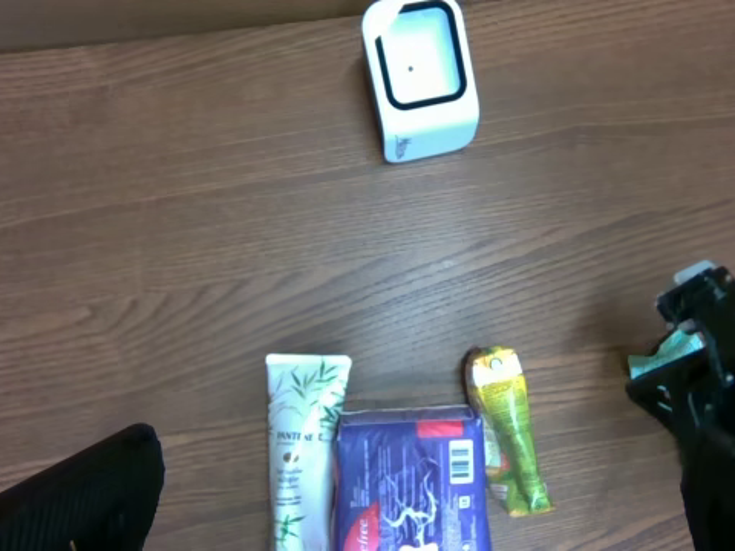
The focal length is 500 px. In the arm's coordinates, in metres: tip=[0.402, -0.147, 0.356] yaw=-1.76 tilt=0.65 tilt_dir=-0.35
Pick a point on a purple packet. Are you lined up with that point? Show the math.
Purple packet: at (409, 450)
Spot straight below the gripper: (361, 386)
Offset right in the picture ≈ 0.038 m
Offset up in the picture ≈ -0.048 m
Picture right, in the arm's axes = (cos(yaw), sin(yaw)) = (cos(-1.76), sin(-1.76)) = (-0.188, -0.982)
Picture up, in the arm's axes = (-sin(yaw), cos(yaw)) = (0.982, -0.188)
Move = offset right × picture right + offset up × picture up = 0.038 × (-0.188, -0.982) + (-0.048) × (0.982, -0.188) = (-0.054, -0.028) m
Target = tip + move = (0.402, -0.147) + (-0.054, -0.028) = (0.348, -0.175) m
Length of the move = √((-0.054)² + (-0.028)²) = 0.061 m
Lined up (within 0.02 m)? 0.061 ≥ 0.02, so no
